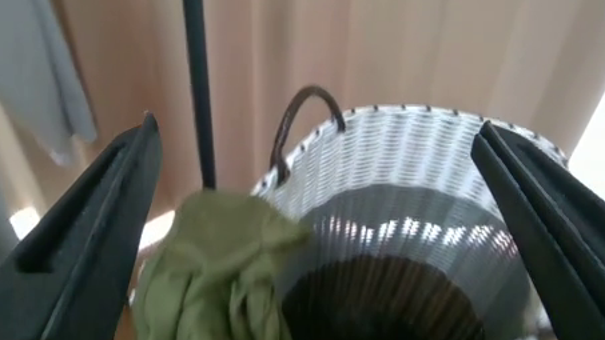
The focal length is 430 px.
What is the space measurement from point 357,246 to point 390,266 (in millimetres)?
75

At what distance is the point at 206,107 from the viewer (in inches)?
24.61

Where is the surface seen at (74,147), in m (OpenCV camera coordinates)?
(-0.455, -0.046, 0.854)

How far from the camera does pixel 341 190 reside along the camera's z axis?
67.7 centimetres

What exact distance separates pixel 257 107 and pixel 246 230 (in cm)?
51.6

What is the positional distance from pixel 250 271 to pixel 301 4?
525 mm

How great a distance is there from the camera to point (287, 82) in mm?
848

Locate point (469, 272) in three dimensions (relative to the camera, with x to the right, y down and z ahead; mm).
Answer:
(267, 164, 711)

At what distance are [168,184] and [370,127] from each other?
1.795 feet

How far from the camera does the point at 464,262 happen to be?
0.717m

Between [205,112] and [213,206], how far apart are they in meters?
0.257

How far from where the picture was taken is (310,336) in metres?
0.742

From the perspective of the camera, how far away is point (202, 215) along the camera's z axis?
0.399m

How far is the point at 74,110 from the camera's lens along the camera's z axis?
32.03 inches

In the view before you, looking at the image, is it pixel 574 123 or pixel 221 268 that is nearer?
pixel 221 268

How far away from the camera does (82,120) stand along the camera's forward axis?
0.832m

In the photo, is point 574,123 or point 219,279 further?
point 574,123

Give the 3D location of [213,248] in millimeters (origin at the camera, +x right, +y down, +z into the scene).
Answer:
(-78, 68, 381)

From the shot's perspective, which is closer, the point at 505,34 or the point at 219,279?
the point at 219,279

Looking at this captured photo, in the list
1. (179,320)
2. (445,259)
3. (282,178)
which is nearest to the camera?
(179,320)

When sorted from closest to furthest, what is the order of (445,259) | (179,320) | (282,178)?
(179,320)
(282,178)
(445,259)

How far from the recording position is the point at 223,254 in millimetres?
380

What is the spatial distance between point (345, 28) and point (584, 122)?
0.481 m
